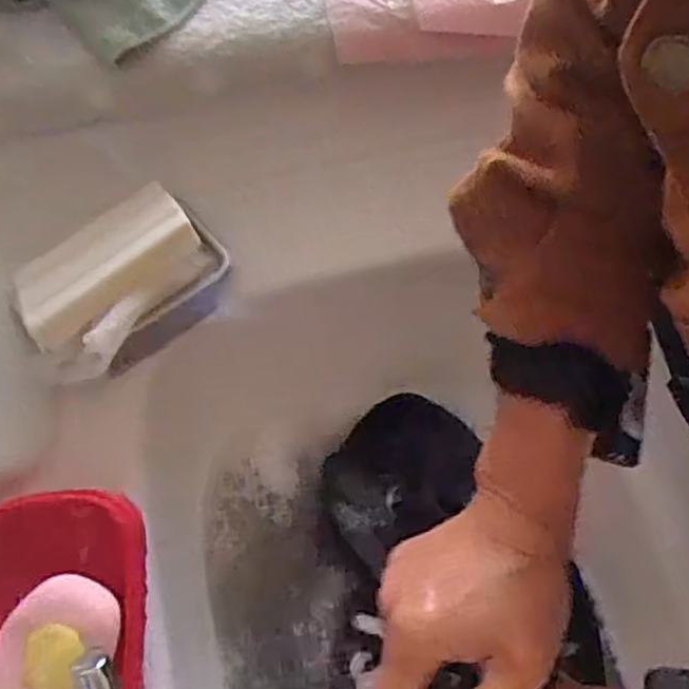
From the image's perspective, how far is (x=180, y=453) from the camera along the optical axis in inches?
18.65

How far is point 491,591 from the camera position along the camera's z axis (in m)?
0.286

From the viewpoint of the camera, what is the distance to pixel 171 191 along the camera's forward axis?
453 mm

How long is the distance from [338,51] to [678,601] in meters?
0.469

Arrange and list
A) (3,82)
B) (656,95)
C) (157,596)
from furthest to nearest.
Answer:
1. (157,596)
2. (3,82)
3. (656,95)

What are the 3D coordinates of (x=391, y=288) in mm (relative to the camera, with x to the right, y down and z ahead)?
(33, -39, 472)

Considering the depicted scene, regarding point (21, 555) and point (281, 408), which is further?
point (281, 408)

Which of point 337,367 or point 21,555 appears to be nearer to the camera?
point 21,555

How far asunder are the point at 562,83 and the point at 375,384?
0.277 meters

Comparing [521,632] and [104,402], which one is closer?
[521,632]

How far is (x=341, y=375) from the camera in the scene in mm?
486

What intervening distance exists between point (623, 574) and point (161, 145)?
46.3 centimetres

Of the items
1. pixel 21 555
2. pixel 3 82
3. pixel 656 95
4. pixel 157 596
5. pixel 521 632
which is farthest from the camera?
pixel 157 596

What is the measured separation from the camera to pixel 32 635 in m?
0.351

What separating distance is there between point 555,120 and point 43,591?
12.69 inches

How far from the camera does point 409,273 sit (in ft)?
1.548

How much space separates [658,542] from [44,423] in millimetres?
451

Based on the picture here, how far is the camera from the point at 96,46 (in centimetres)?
40.4

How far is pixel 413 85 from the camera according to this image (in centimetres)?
44.4

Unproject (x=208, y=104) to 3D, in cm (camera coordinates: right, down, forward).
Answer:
(-8.7, -15.3, 42.9)

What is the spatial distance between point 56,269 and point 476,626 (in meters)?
0.303

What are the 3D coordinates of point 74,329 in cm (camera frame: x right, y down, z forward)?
(-15.2, -1.0, 40.1)

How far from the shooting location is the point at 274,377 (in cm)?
47.9
